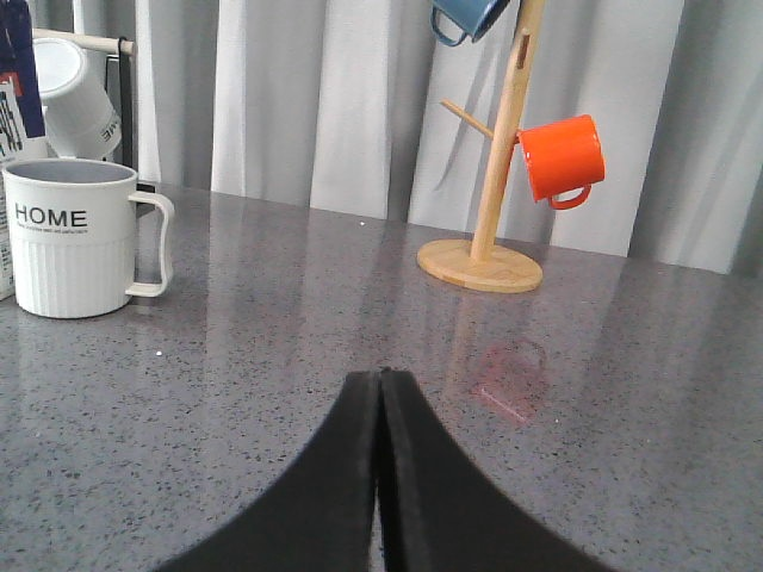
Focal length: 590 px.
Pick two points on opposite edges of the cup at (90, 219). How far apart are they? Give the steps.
Physical size: about 11.9 cm
Edge pixels: (84, 160), (101, 314)
Apparent size = sqrt((101 - 84)^2 + (314 - 160)^2) = 155 px
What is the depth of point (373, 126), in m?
0.731
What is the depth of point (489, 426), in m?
0.354
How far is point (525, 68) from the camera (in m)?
0.546
